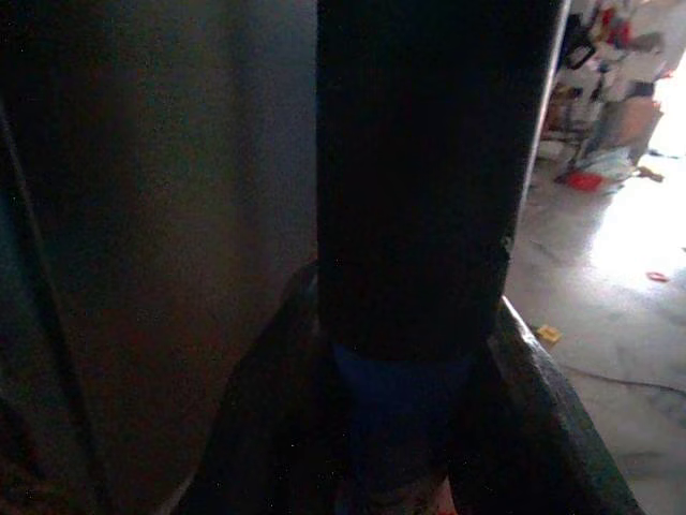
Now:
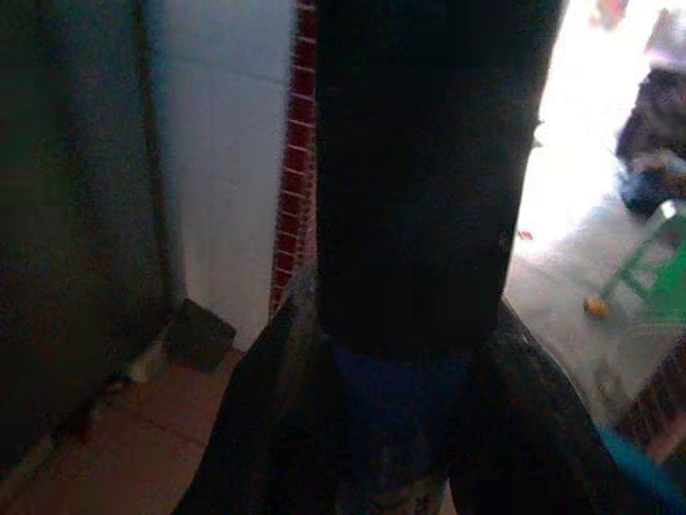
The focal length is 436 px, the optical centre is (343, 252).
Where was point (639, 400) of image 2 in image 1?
out of view
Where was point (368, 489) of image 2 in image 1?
on the gripper
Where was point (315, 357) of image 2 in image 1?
on the gripper
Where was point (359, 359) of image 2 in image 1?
on the gripper
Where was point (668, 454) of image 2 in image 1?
out of view
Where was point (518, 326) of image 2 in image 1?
on the gripper
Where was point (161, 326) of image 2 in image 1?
hidden
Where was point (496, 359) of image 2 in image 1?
on the gripper
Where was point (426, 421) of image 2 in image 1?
on the gripper
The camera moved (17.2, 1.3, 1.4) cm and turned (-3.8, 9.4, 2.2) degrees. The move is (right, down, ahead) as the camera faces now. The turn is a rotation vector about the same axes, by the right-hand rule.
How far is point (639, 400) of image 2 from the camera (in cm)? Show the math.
In image 1: out of view, so can't triangulate
Depth ~ 104.0 cm
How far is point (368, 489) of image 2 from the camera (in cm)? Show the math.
In image 1: it moves with the camera, so can't triangulate
Depth ~ 7.2 cm
